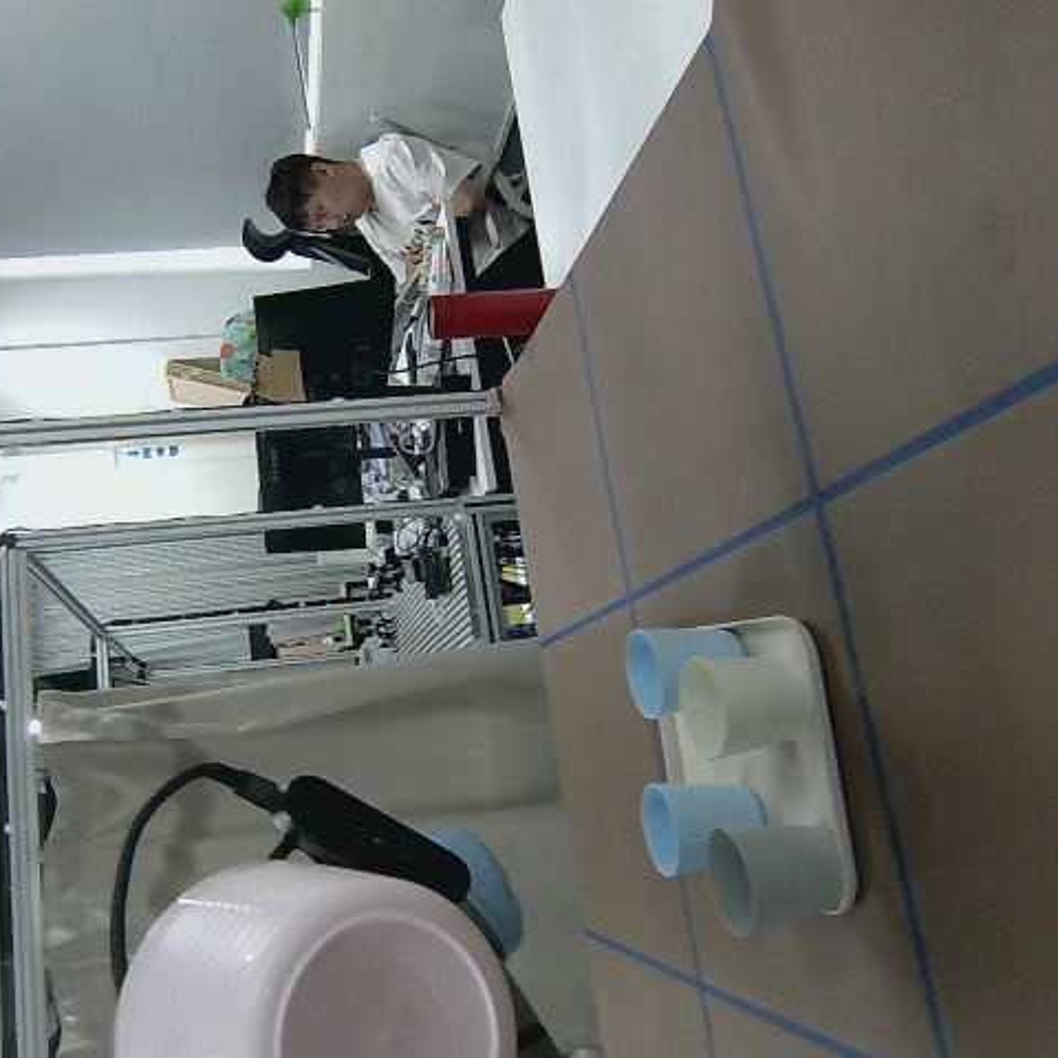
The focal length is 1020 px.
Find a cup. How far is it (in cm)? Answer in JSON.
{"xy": [684, 814], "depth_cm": 83.9}
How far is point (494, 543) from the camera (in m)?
2.179
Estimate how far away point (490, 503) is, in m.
2.160
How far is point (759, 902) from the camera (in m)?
0.712
